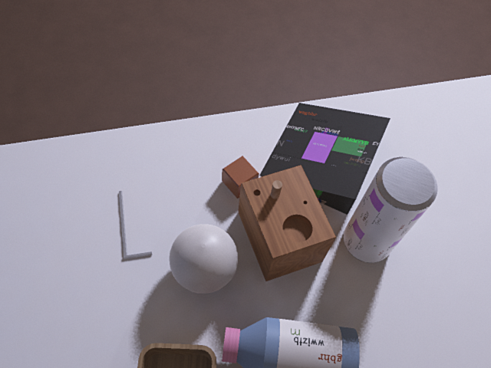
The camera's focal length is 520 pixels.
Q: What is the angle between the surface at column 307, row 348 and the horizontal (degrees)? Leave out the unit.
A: 1
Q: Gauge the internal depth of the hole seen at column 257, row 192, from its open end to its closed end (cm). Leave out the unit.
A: 0.4
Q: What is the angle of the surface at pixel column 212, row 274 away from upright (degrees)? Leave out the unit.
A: 41
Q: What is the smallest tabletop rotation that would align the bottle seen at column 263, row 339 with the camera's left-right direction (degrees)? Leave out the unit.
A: 6
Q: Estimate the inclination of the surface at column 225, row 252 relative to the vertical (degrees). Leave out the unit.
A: 49
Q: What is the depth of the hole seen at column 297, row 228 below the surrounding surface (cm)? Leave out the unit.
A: 0.9
